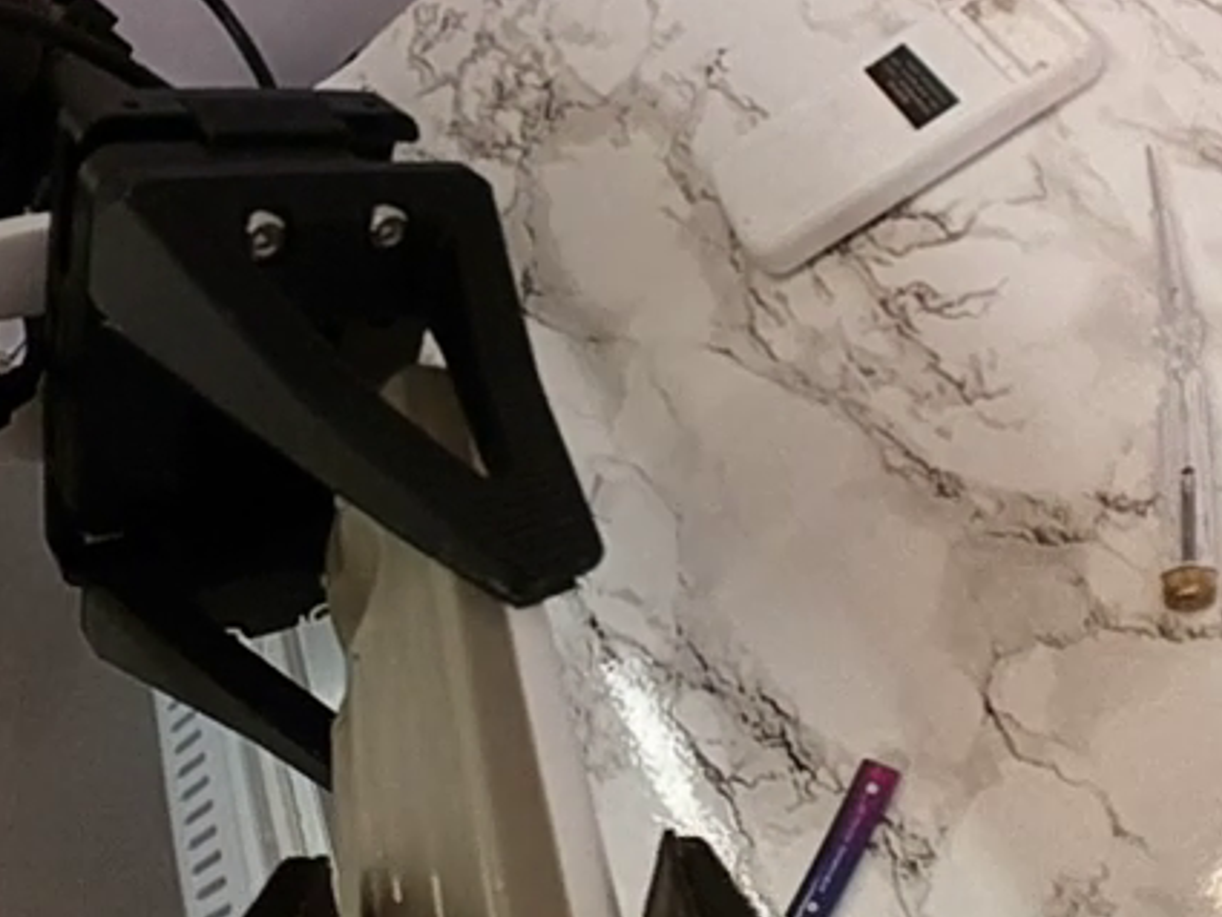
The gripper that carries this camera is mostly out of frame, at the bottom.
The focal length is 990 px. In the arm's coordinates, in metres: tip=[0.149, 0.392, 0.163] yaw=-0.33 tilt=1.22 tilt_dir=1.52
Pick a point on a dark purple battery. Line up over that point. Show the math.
Dark purple battery: pixel (866, 803)
Going straight down, the gripper lands at: (491, 889)
Offset right in the picture ≈ 0.003 m
Offset up in the picture ≈ 0.033 m
Picture right, in the arm's axes = (cos(yaw), sin(yaw)) = (cos(-0.33), sin(-0.33)) = (0.946, -0.324)
Picture up, in the arm's axes = (-sin(yaw), cos(yaw)) = (0.324, 0.946)
Move = offset right × picture right + offset up × picture up = 0.003 × (0.946, -0.324) + 0.033 × (0.324, 0.946) = (0.014, 0.030) m
Goal = tip + move = (0.149, 0.392) + (0.014, 0.030) = (0.163, 0.422) m
Length of the move = √(0.014² + 0.030²) = 0.033 m
Lined up to begin with (within 0.02 m)? 0.033 ≥ 0.02, so no
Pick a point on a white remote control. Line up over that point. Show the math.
White remote control: pixel (967, 76)
Going straight down, the gripper lands at: (491, 889)
Offset right in the picture ≈ 0.092 m
Offset up in the picture ≈ 0.225 m
Picture right, in the arm's axes = (cos(yaw), sin(yaw)) = (cos(-0.33), sin(-0.33)) = (0.946, -0.324)
Picture up, in the arm's axes = (-sin(yaw), cos(yaw)) = (0.324, 0.946)
Move = offset right × picture right + offset up × picture up = 0.092 × (0.946, -0.324) + 0.225 × (0.324, 0.946) = (0.160, 0.183) m
Goal = tip + move = (0.149, 0.392) + (0.160, 0.183) = (0.309, 0.575) m
Length of the move = √(0.160² + 0.183²) = 0.243 m
Lined up to begin with (within 0.02 m)? 0.243 ≥ 0.02, so no
